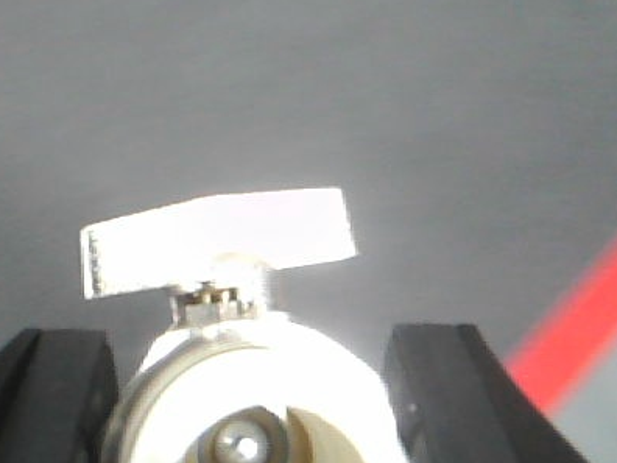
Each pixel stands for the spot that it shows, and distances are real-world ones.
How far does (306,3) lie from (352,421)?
0.42 m

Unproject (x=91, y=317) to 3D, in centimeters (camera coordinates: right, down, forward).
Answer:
(-11.9, 4.7, 42.1)

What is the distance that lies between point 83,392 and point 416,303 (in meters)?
0.34

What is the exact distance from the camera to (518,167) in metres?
0.46

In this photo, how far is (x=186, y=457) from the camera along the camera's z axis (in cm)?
11.3

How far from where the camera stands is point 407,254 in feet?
1.43

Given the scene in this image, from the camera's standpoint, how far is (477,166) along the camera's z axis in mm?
458

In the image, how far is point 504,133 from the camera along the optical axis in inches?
18.38

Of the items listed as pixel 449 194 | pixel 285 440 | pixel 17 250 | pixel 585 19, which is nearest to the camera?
pixel 285 440

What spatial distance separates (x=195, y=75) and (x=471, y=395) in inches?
15.48

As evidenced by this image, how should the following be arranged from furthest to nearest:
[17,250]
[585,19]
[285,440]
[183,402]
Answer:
1. [585,19]
2. [17,250]
3. [285,440]
4. [183,402]

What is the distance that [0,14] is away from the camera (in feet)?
1.44

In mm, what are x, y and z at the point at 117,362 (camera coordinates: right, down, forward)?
(-78, 54, 316)

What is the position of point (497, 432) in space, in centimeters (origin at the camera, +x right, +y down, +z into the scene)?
(2.1, 2.2, 9.2)

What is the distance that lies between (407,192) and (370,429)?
1.169 feet

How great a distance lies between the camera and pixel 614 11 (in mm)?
502

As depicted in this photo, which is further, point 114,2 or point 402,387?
point 114,2

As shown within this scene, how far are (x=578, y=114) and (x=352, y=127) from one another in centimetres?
13.5

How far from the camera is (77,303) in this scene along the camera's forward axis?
0.42m

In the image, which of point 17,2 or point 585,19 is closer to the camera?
point 17,2

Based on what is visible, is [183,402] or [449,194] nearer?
[183,402]

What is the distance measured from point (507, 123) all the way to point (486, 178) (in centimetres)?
3.9

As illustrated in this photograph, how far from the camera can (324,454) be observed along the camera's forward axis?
115 millimetres
